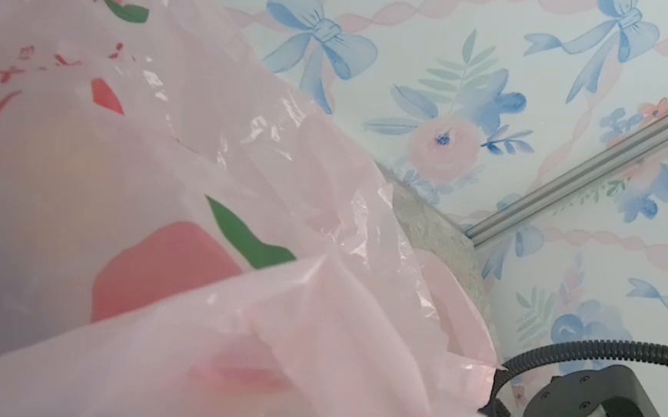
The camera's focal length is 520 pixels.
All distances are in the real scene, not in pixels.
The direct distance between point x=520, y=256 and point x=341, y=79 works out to 479 millimeters.
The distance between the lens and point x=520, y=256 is 958 millimeters.
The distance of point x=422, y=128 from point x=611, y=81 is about 300 millimeters.
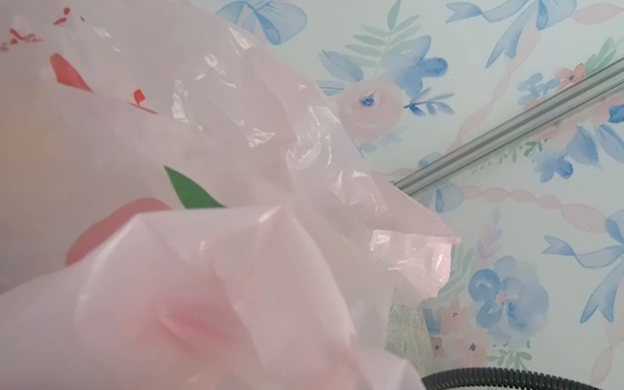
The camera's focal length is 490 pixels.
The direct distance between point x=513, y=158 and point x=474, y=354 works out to 357 millimeters.
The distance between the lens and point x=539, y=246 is 844 millimeters.
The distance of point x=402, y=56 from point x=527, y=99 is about 286 millimeters.
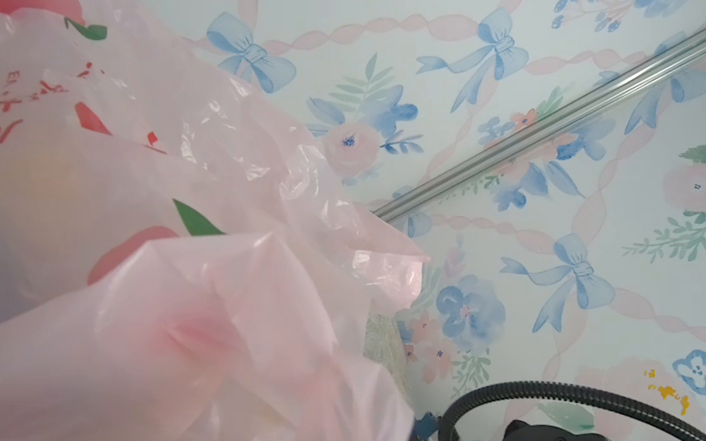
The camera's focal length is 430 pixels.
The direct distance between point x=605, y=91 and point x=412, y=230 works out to 462 millimeters.
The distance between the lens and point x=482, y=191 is 961 millimeters.
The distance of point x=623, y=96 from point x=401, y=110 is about 439 millimeters.
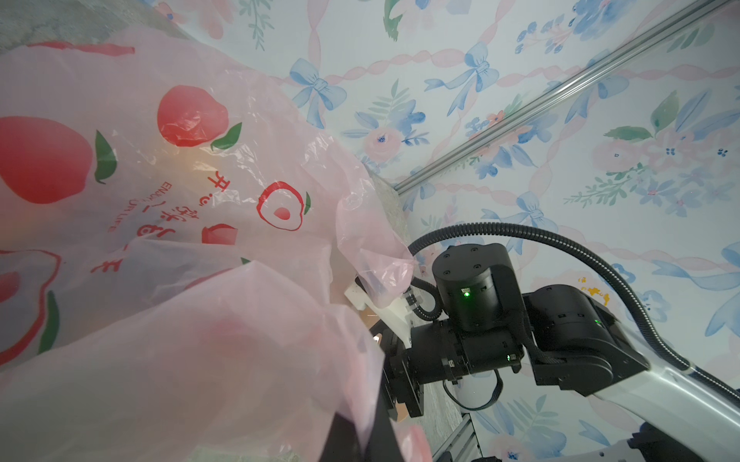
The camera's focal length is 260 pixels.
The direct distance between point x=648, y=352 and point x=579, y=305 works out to 67 millimeters.
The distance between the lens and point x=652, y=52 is 662 millimeters.
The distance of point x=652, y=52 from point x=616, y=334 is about 847 millimeters.
